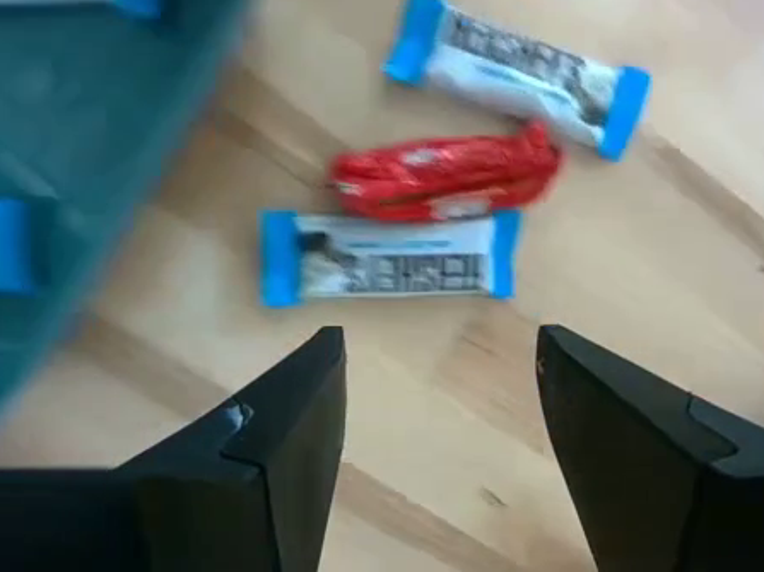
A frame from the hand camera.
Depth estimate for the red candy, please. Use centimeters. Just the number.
18.9
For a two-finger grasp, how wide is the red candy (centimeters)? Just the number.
2.8
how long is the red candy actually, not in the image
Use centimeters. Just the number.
7.8
